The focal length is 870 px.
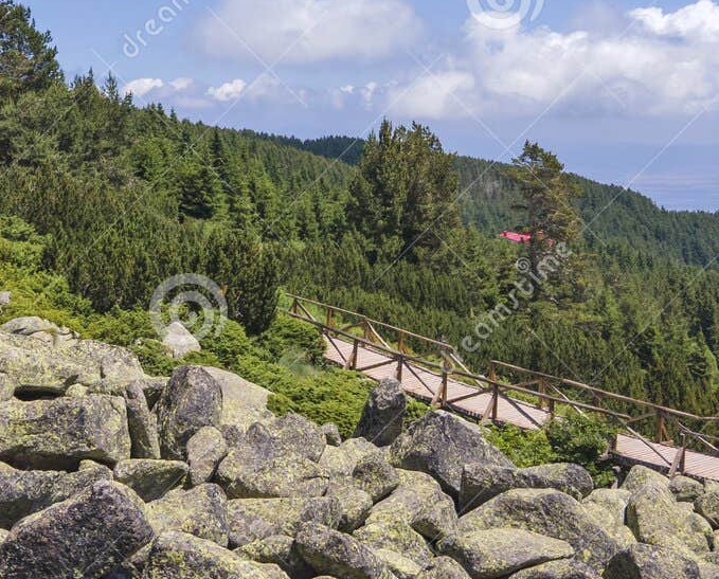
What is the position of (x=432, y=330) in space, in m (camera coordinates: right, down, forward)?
(2.19, 1.16, 26.97)

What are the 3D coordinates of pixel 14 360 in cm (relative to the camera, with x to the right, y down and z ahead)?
(-381, 75, 974)

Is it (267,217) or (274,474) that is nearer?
(274,474)

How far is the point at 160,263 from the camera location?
1771 cm

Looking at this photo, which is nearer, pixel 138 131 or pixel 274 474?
pixel 274 474

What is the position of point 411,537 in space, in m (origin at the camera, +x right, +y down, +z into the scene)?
(0.48, 2.29, 8.60)

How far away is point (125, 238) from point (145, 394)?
9.23 meters

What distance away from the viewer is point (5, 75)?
44965mm

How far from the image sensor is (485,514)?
941 centimetres

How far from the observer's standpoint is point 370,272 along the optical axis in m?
34.0

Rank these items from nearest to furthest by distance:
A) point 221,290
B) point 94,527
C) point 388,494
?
point 94,527 < point 388,494 < point 221,290

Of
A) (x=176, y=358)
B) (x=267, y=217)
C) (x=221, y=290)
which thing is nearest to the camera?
(x=176, y=358)

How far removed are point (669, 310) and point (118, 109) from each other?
45.7 meters

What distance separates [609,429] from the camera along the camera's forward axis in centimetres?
1706

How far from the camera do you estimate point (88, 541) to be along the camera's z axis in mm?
6242

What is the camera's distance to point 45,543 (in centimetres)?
627

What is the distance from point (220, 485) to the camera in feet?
29.4

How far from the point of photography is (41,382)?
957 centimetres

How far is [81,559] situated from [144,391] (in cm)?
424

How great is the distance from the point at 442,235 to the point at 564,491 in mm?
30627

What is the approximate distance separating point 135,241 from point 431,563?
12.5m

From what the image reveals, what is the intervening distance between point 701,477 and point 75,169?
3341cm

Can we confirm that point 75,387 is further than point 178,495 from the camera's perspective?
Yes
